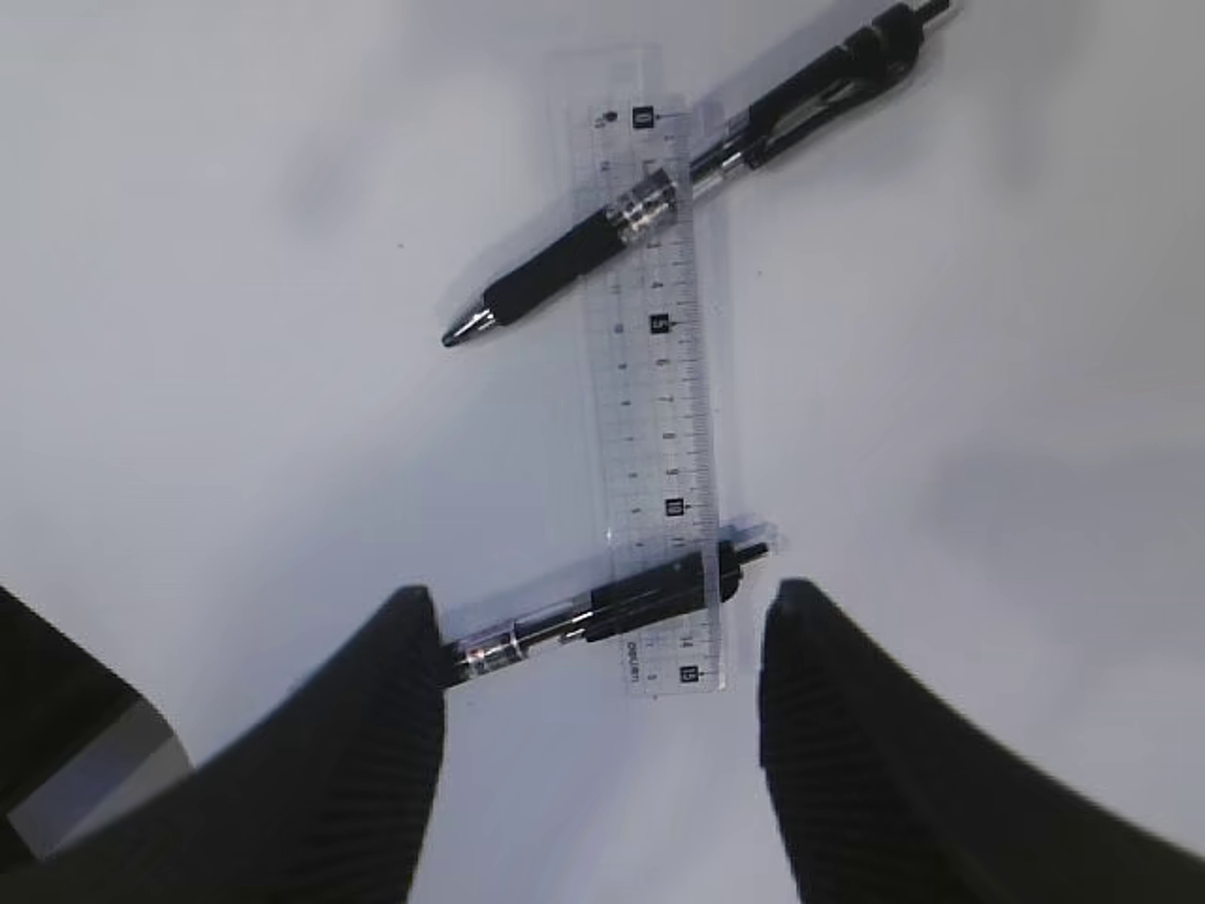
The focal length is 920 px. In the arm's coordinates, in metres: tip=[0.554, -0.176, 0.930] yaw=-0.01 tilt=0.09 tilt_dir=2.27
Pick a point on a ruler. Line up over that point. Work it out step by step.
Ruler: pixel (642, 302)
Where the gripper would land: (616, 345)
Offset right in the picture ≈ 0.007 m
Offset up in the picture ≈ 0.011 m
Picture right, in the arm's axes = (cos(yaw), sin(yaw)) = (cos(-0.01), sin(-0.01)) = (1.000, -0.010)
Picture up, in the arm's axes = (-sin(yaw), cos(yaw)) = (0.010, 1.000)
Move = offset right · picture right + offset up · picture up = 0.007 · (1.000, -0.010) + 0.011 · (0.010, 1.000) = (0.007, 0.011) m
Goal = tip + move = (0.554, -0.176) + (0.007, 0.011) = (0.561, -0.165) m
Length of the move = √(0.007² + 0.011²) = 0.013 m
Lined up before the move (within 0.02 m)? 0.013 < 0.02, so yes
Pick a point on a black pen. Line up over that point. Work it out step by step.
Black pen: pixel (872, 61)
Where the gripper would land: (616, 345)
Offset right in the picture ≈ 0.059 m
Offset up in the picture ≈ 0.068 m
Picture right, in the arm's axes = (cos(yaw), sin(yaw)) = (cos(-0.01), sin(-0.01)) = (1.000, -0.010)
Picture up, in the arm's axes = (-sin(yaw), cos(yaw)) = (0.010, 1.000)
Move = offset right · picture right + offset up · picture up = 0.059 · (1.000, -0.010) + 0.068 · (0.010, 1.000) = (0.060, 0.067) m
Goal = tip + move = (0.554, -0.176) + (0.060, 0.067) = (0.614, -0.109) m
Length of the move = √(0.060² + 0.067²) = 0.090 m
Lined up before the move (within 0.02 m)? 0.090 ≥ 0.02, so no
